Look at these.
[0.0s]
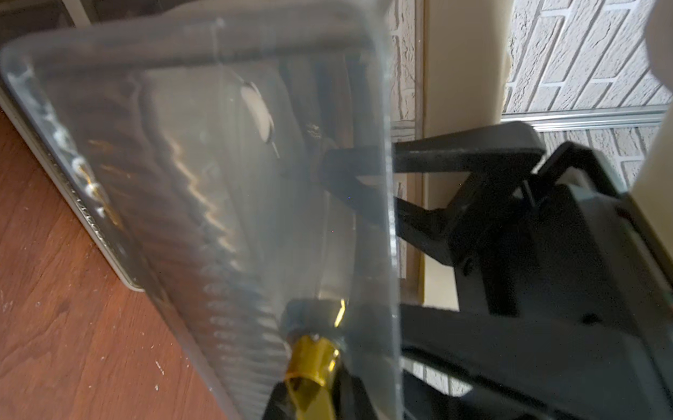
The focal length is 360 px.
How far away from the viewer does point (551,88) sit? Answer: 75.6 cm
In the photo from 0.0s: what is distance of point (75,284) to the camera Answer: 23.5 cm
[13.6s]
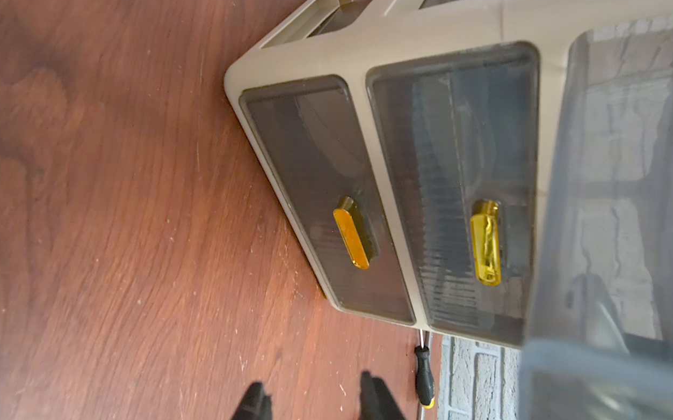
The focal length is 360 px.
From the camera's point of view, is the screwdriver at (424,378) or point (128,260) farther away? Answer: the screwdriver at (424,378)
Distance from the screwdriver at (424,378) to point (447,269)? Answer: 39.1 cm
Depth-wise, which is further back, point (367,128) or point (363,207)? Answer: point (363,207)
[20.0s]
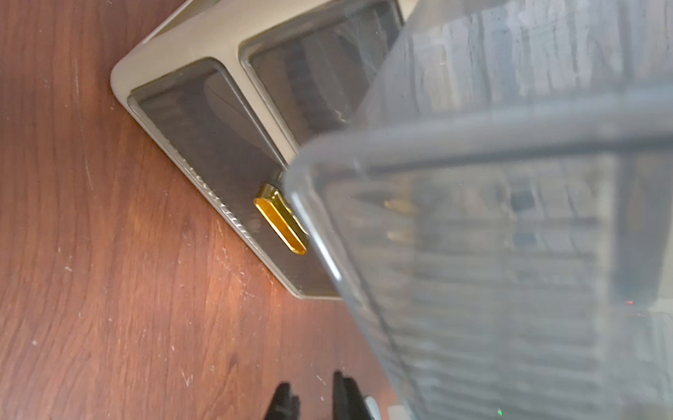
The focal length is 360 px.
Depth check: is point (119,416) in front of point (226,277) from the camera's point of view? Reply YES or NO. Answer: YES
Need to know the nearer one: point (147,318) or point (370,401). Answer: point (147,318)
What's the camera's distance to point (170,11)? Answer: 21.3 cm
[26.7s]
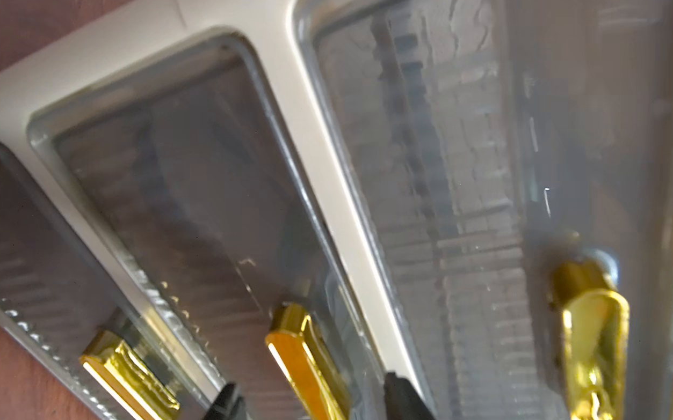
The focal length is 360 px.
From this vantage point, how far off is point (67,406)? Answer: 16.6 cm
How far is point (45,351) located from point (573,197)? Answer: 19.0 cm
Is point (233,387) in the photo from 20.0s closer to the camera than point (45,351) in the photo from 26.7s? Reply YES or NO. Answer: NO
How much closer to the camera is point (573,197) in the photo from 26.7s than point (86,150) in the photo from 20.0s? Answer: 9.0 cm
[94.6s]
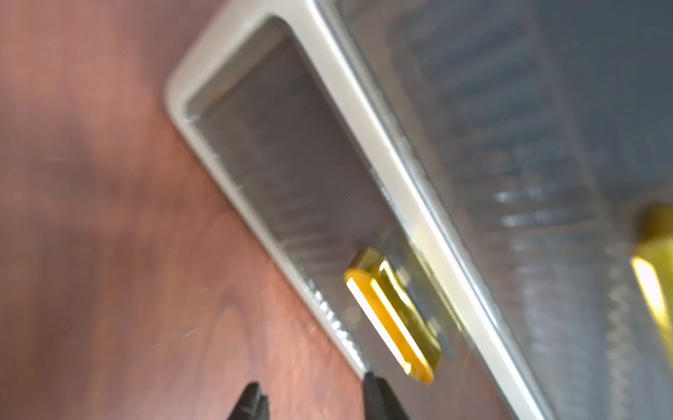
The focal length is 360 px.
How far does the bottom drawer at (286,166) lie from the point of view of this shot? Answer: 12.1 cm
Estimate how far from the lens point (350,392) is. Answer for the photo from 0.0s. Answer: 8.8 cm
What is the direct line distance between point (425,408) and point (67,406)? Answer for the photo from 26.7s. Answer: 17.1 cm
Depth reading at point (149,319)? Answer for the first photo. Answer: 30.4 cm
